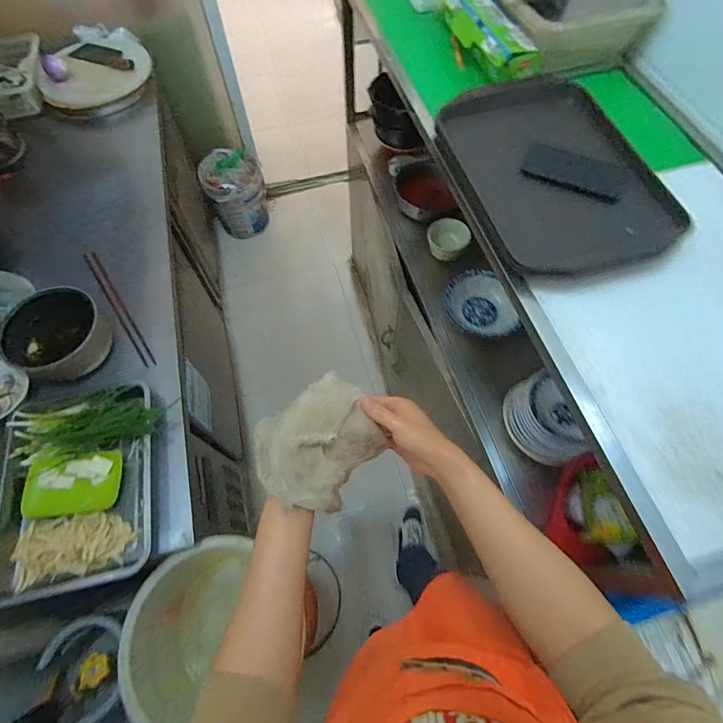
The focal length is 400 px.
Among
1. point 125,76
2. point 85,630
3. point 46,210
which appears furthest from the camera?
point 125,76

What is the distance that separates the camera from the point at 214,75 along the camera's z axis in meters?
1.654

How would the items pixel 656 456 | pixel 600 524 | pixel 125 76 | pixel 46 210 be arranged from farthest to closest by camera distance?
pixel 125 76, pixel 46 210, pixel 600 524, pixel 656 456

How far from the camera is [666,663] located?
60.5 cm

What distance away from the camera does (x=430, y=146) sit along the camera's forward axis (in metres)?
0.751

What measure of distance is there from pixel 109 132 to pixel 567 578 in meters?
1.714

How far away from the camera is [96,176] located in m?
1.252

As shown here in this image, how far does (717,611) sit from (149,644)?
3.221 ft

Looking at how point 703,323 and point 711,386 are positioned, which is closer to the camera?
point 711,386

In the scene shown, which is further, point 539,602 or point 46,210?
point 46,210

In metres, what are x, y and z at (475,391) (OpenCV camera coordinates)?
(0.262, 0.068, 0.908)

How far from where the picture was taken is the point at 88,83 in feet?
4.406

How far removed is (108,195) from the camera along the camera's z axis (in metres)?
1.222

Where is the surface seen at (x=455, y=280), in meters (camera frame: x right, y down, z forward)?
(0.240, -0.206, 1.010)

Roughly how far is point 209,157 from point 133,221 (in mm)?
795

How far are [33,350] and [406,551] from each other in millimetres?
1177

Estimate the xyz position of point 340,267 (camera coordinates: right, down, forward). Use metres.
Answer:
(-0.100, -0.460, 1.937)

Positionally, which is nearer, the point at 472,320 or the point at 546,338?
the point at 546,338

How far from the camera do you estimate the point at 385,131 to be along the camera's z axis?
1.216m

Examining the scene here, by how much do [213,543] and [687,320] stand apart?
959mm

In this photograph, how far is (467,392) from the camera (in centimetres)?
91.8

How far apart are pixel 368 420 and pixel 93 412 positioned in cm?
64.0

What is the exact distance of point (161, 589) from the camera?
762mm
